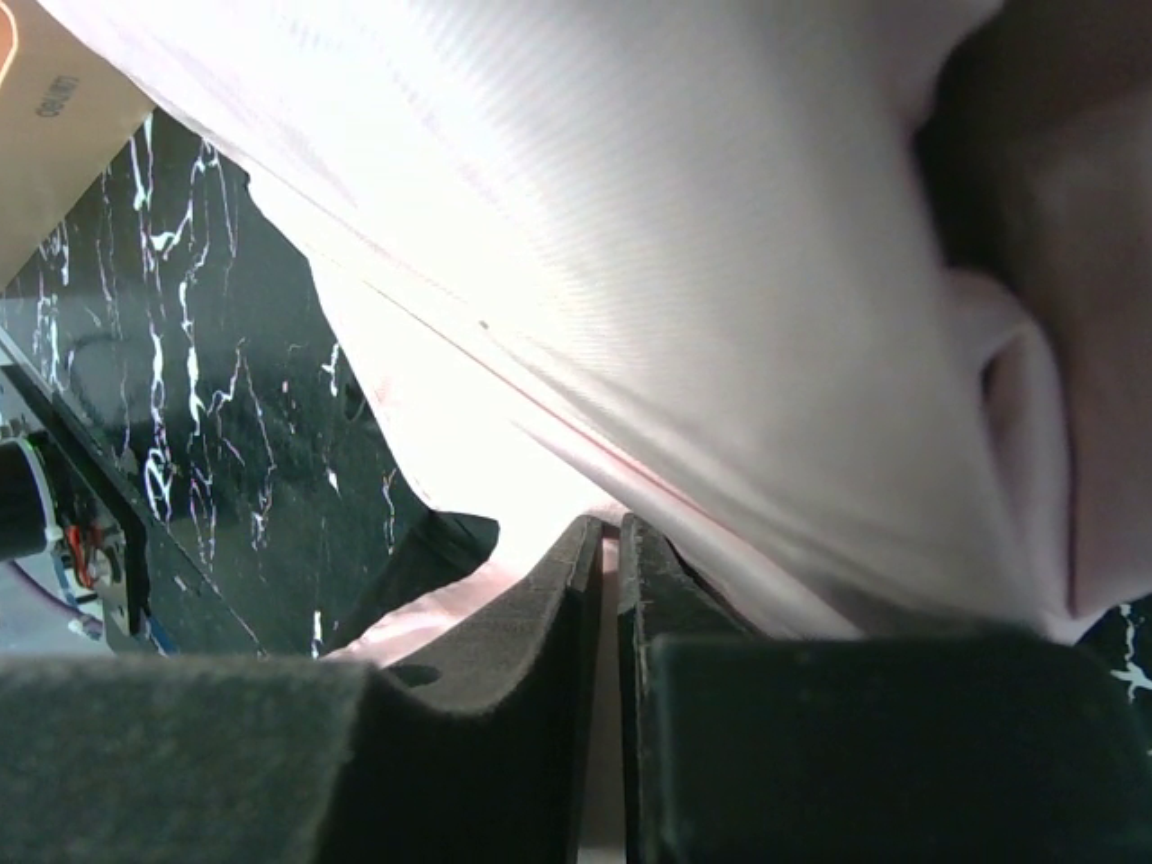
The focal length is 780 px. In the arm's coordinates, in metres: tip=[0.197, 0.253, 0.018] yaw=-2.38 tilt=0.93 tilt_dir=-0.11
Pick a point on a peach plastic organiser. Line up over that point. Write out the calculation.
Peach plastic organiser: pixel (15, 116)
Spot straight below the gripper: (635, 522)
Gap right in the image ≈ -0.227 m
Gap up in the image ≈ 0.099 m
Image right, in the arm's axes = (cos(yaw), sin(yaw)) = (cos(-2.38), sin(-2.38)) = (-0.724, -0.690)
Image up, in the arm's axes = (-sin(yaw), cos(yaw)) = (0.690, -0.724)
Move = gap right × image right + gap up × image up = -0.227 × (-0.724, -0.690) + 0.099 × (0.690, -0.724) = (0.233, 0.085) m
New position = tip + move = (0.197, 0.253) + (0.233, 0.085) = (0.430, 0.338) m
Distance to move = √(0.233² + 0.085²) = 0.248 m
Lined up before the move (within 0.02 m)? 0.248 ≥ 0.02, so no
